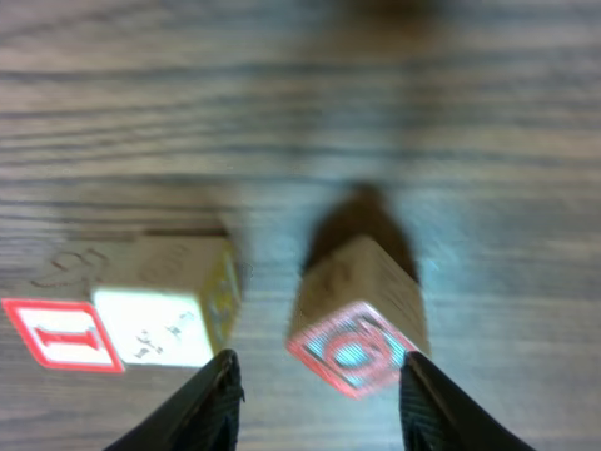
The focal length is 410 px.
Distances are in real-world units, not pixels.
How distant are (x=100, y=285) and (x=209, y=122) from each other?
2.19 inches

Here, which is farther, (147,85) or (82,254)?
(82,254)

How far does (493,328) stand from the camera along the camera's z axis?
0.454ft

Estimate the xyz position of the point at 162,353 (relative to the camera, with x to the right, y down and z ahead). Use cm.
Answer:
(-4.1, 3.8, 12.3)

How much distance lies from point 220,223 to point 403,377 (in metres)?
0.073

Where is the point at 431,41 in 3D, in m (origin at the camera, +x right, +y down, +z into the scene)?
(0.031, -0.044, 0.095)

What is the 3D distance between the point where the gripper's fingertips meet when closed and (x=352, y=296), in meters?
0.022

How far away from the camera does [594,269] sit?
0.120m

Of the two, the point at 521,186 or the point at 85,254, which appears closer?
the point at 521,186

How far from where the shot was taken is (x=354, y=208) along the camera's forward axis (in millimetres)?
122

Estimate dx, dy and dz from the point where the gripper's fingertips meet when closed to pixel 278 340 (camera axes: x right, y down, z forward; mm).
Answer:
(-12, 10, 62)

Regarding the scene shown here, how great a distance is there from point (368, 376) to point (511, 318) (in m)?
0.057

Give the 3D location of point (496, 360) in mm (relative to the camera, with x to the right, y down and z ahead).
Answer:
(72, 50, 146)

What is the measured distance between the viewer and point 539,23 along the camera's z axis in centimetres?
9.0

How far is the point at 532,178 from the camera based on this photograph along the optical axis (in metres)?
0.109

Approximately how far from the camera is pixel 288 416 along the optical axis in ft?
0.600

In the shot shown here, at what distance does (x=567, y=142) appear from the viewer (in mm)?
102

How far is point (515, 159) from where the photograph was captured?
10.7 centimetres

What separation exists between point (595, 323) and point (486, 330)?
3.5cm

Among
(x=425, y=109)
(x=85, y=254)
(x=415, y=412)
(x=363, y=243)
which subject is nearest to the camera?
(x=415, y=412)

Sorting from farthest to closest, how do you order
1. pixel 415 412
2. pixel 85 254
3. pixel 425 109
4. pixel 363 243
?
pixel 85 254, pixel 363 243, pixel 425 109, pixel 415 412

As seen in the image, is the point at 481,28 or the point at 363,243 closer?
the point at 481,28

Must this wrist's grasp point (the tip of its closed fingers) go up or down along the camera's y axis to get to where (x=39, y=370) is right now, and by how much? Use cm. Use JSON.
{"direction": "down", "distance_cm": 3.2}

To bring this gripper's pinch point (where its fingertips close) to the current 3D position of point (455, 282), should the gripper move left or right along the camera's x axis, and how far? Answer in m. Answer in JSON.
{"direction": "right", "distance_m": 0.047}

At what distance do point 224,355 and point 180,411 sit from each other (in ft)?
0.079

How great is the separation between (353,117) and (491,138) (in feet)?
0.121

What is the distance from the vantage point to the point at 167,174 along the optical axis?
0.126 meters
